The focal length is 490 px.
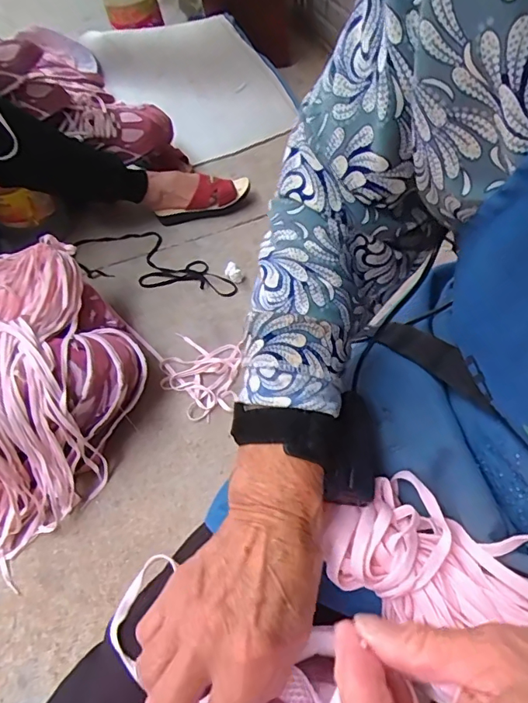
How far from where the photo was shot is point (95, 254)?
1.173m

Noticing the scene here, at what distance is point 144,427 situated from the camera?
84.3 centimetres

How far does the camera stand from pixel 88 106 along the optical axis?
1.084 metres

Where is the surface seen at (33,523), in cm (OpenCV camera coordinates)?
(-35.3, 26.3, 75.5)

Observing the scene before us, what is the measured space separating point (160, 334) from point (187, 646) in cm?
77.8

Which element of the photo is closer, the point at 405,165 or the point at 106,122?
the point at 405,165

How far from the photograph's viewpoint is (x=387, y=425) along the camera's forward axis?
368 millimetres

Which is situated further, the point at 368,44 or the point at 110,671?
the point at 110,671

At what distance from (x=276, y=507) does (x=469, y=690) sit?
126 millimetres

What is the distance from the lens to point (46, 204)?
42.63 inches

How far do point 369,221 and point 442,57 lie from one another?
0.109 metres

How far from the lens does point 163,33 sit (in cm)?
149.8

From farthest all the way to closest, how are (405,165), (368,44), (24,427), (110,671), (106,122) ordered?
1. (106,122)
2. (24,427)
3. (110,671)
4. (405,165)
5. (368,44)

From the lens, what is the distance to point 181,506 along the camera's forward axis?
2.493ft

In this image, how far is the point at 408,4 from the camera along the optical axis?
216mm

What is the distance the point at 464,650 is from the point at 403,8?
265mm

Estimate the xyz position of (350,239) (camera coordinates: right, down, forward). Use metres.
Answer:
(0.055, -0.071, 0.311)

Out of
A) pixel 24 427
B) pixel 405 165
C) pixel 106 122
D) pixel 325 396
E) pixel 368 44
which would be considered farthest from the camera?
pixel 106 122

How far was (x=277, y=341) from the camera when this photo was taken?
0.297 metres

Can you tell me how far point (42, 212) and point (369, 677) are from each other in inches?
45.30

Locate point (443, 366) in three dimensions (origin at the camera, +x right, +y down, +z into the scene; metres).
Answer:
(0.127, 0.011, 0.349)

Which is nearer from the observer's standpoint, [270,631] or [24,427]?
[270,631]

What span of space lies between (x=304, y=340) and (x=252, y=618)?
151 mm
